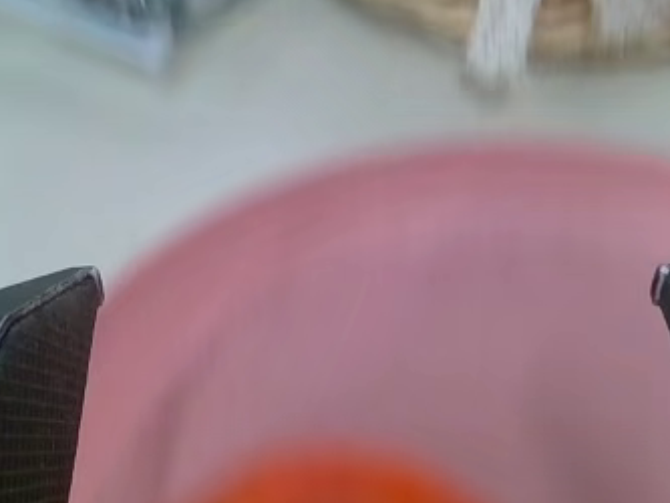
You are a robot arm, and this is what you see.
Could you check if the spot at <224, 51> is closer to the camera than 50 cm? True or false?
True.
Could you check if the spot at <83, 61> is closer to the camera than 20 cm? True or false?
False.
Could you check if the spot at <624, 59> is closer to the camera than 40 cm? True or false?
True.
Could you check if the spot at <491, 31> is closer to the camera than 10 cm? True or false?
False.
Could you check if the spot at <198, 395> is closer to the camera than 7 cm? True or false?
False.
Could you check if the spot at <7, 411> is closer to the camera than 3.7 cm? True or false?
False.
